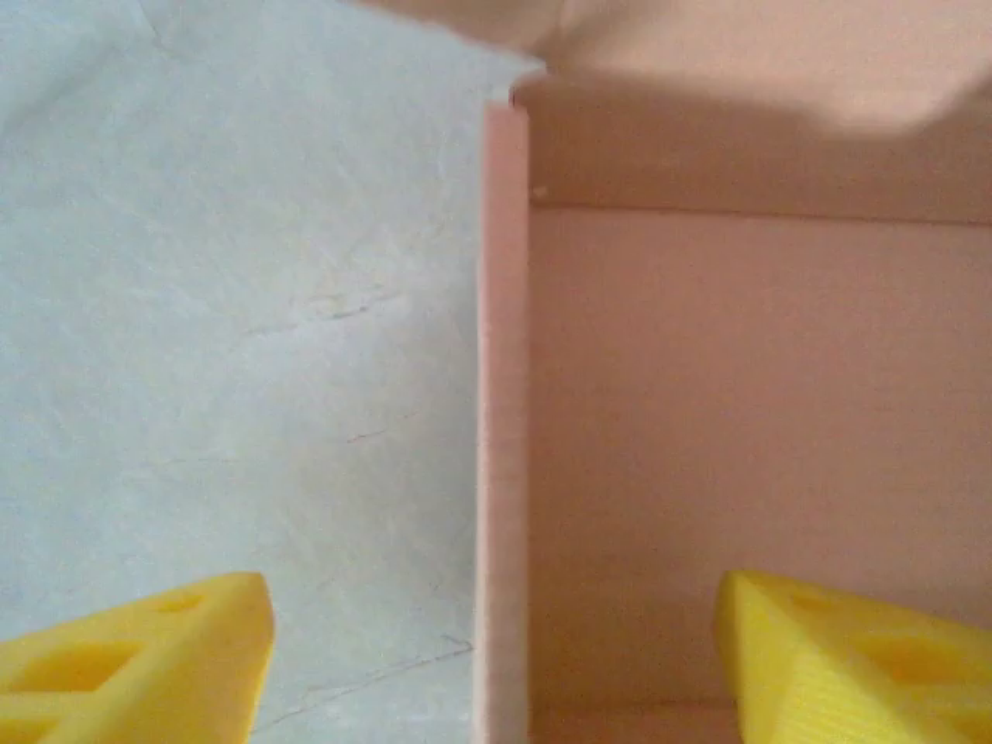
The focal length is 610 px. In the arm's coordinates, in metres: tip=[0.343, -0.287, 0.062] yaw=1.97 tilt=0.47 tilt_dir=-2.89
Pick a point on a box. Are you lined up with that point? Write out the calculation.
Box: pixel (735, 324)
Going straight down, the gripper lands at: (477, 532)
Gap right in the image ~ 0.058 m
Gap up in the image ~ 0.046 m
Image right, in the arm's axes = (cos(yaw), sin(yaw)) = (cos(1.97), sin(1.97)) = (-0.389, 0.921)
Image up, in the arm's axes = (-sin(yaw), cos(yaw)) = (-0.921, -0.389)
Move = gap right * image right + gap up * image up = 0.058 * (-0.389, 0.921) + 0.046 * (-0.921, -0.389) = (-0.065, 0.036) m
New position = tip + move = (0.343, -0.287) + (-0.065, 0.036) = (0.278, -0.251) m
Distance to move = sqrt((-0.065)**2 + 0.036**2) = 0.074 m
Lined up (within 0.02 m)? 0.074 >= 0.02, so no
